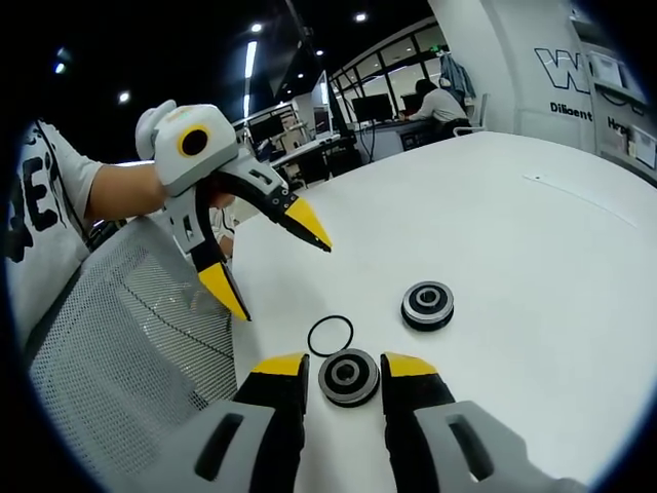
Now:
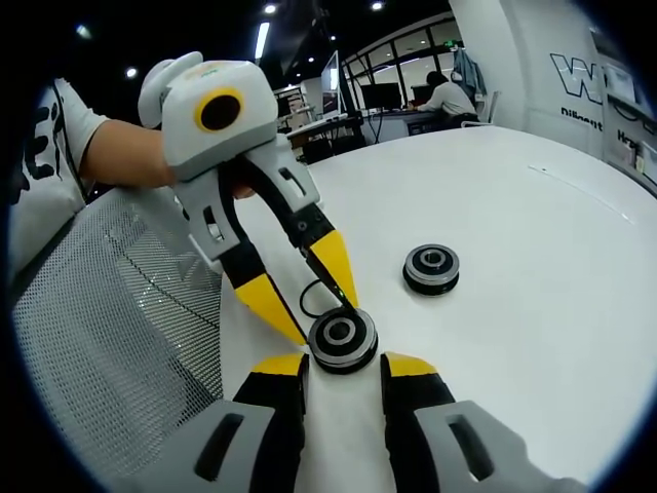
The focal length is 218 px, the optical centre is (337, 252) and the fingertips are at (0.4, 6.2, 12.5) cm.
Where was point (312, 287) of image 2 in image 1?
[318, 326]
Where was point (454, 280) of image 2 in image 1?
[449, 315]
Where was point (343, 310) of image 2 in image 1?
[348, 353]
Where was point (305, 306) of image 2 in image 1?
[313, 345]
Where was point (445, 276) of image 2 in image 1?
[440, 314]
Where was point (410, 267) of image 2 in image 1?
[407, 308]
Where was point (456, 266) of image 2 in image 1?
[451, 301]
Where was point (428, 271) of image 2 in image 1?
[424, 311]
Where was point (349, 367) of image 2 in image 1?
[354, 403]
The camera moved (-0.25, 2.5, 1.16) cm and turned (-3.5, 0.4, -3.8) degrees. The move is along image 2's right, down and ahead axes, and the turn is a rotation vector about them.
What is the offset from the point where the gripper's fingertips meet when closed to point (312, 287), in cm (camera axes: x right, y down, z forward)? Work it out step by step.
Same point in image 1: (318, 326)
Lens distortion: too large to triangulate
Depth by eye ~ 18.7 cm
Right of the camera = (x - centre x) * depth / focal length = (312 - 337) * 18.7 / 218 = -2.1 cm
Down from the camera = (y - centre y) * depth / focal length = (287 - 252) * 18.7 / 218 = 3.0 cm
From the fingertips = (right, down, depth) - fingertips = (-2.1, 3.0, 18.7) - (0.4, 6.2, 12.5) = (-2.5, -3.2, 6.2) cm
Between the fingers? no
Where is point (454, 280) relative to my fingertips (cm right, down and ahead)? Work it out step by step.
Same point in image 1: (449, 315)
Lens distortion: too large to triangulate
Depth by eye ~ 13.8 cm
Right of the camera ~ 8.2 cm
Down from the camera ~ 2.0 cm
From the fingertips = (right, down, depth) - fingertips = (8.2, 2.0, 13.8) - (0.4, 6.2, 12.5) = (7.8, -4.2, 1.3) cm
Between the fingers? no
